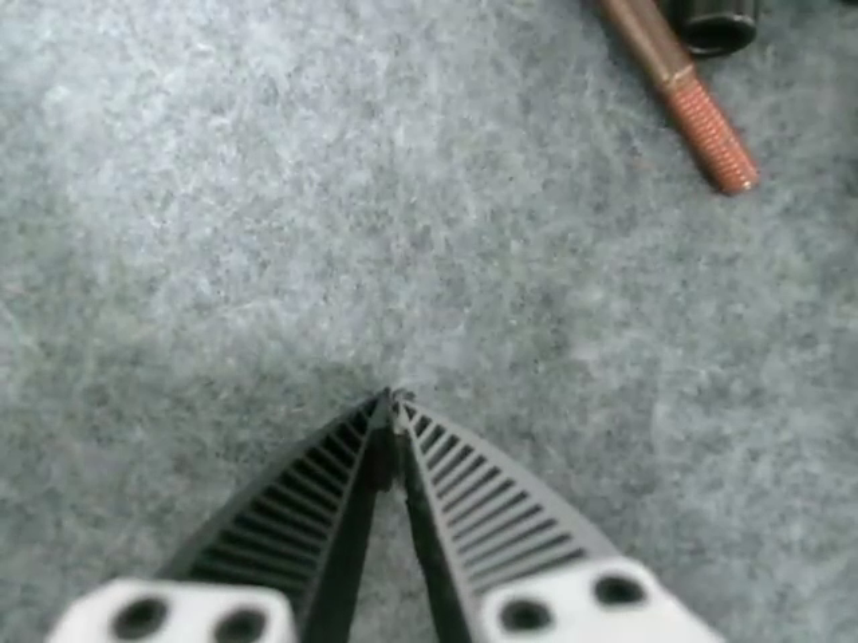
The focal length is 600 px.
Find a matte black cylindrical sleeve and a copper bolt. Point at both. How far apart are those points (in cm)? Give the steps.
Matte black cylindrical sleeve: pixel (713, 27), depth ≈ 13.2 cm
Copper bolt: pixel (719, 150), depth ≈ 13.1 cm
Offset in the image plane ≈ 2.7 cm
Depth offset = 13.2 − 13.1 = 0.1 cm
Straight-line distance = √(offset in the image plane² + depth offset²) = √(2.7² + 0.1²) = 2.7 cm
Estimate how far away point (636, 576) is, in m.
0.075
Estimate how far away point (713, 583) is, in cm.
13.1
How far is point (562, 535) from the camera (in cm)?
8.6
